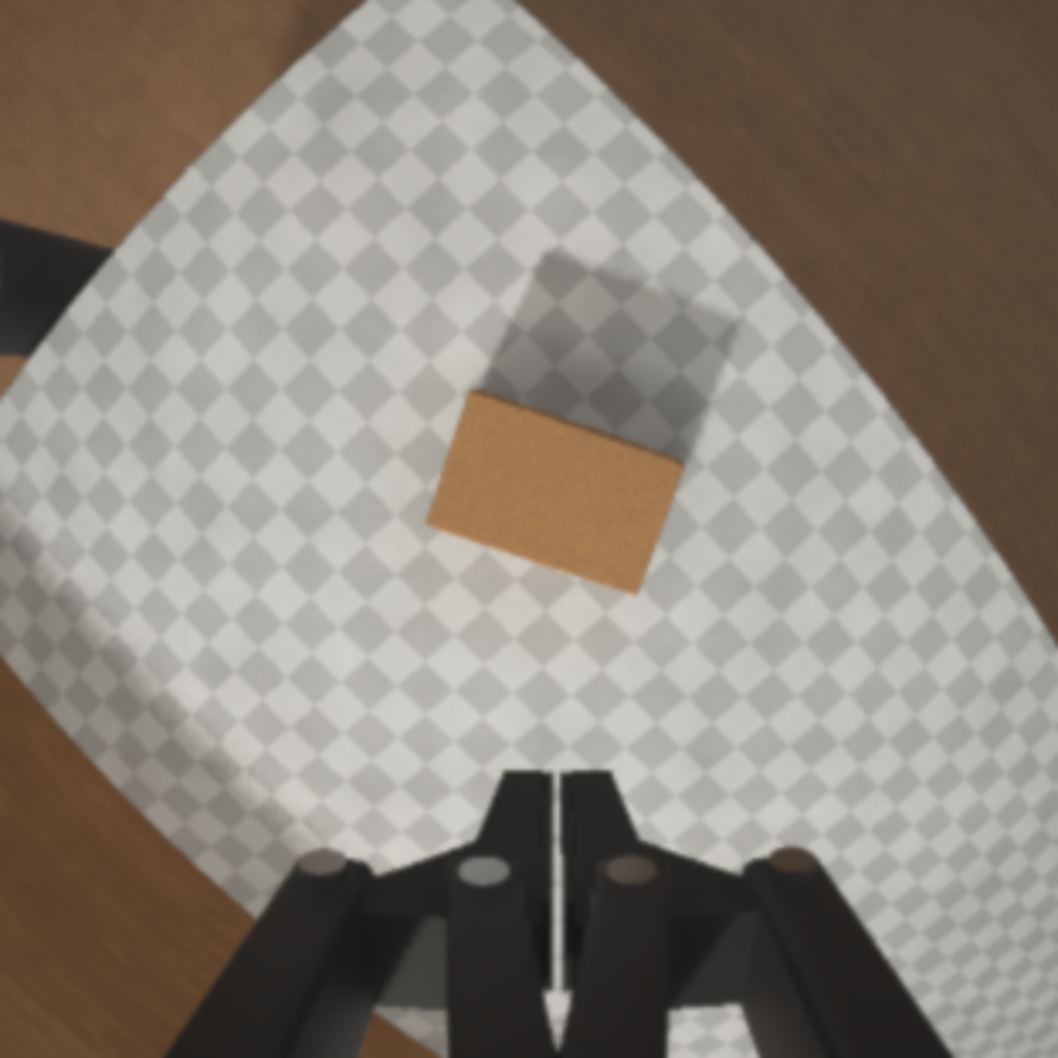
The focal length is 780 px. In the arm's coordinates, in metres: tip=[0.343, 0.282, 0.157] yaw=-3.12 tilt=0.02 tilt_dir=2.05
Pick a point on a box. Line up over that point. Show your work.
Box: pixel (554, 490)
Going straight down, the gripper lands at: (550, 501)
Gap right in the picture ≈ 0.001 m
Gap up in the picture ≈ 0.005 m
Picture right, in the arm's axes = (cos(yaw), sin(yaw)) = (cos(-3.12), sin(-3.12)) = (-1.000, -0.022)
Picture up, in the arm's axes = (-sin(yaw), cos(yaw)) = (0.022, -1.000)
Move = gap right × picture right + gap up × picture up = 0.001 × (-1.000, -0.022) + 0.005 × (0.022, -1.000) = (-0.001, -0.005) m
Goal = tip + move = (0.343, 0.282) + (-0.001, -0.005) = (0.342, 0.277) m
Distance to move = √((-0.001)² + (-0.005)²) = 0.005 m
Lined up before the move (within 0.02 m)? 0.005 < 0.02, so yes
